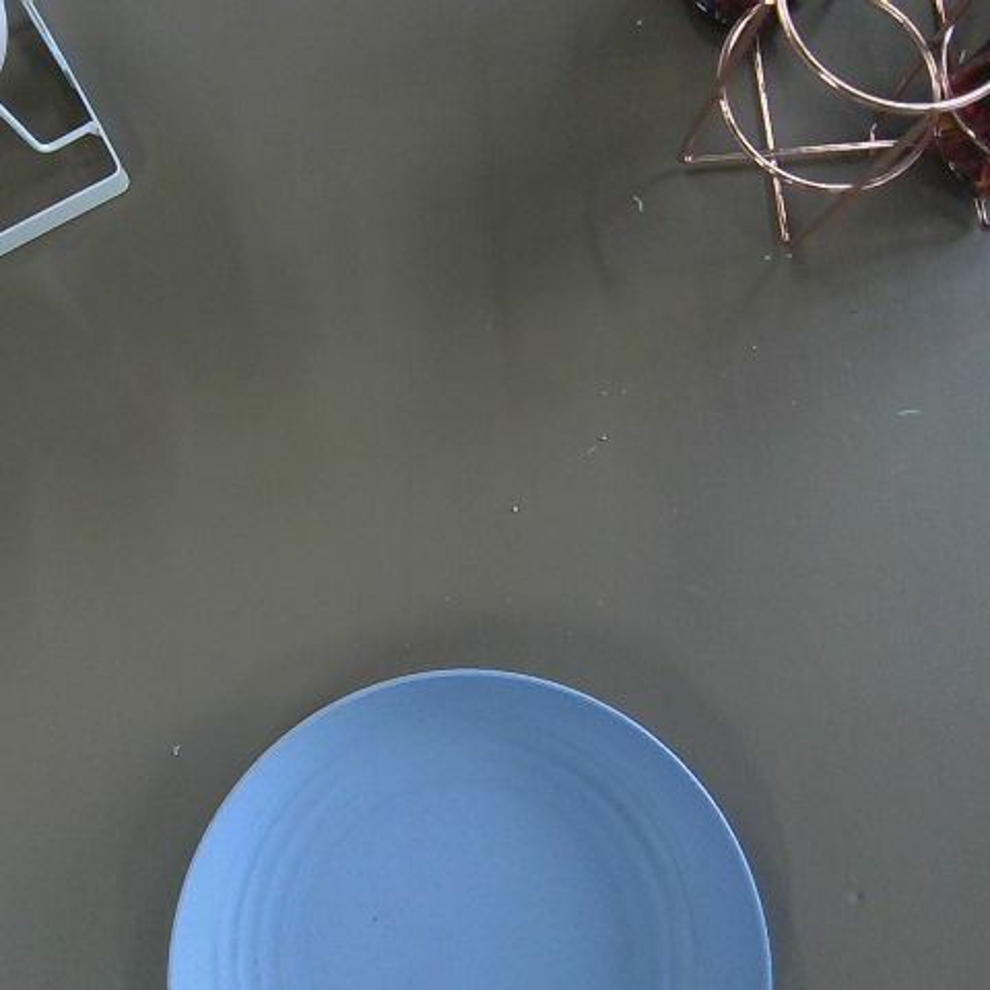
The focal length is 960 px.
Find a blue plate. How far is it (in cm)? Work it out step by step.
Position in the image: (463, 830)
Endpoints: (209, 830), (729, 830)
Span in the image = 729 - 209 = 520 px
Real span ≈ 20.0 cm
Distance = focal length × real span / span in the image = 960 × 20.0 / 520 = 36.9 cm
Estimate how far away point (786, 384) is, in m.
0.414
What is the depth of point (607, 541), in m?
0.406
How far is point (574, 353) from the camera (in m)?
0.415
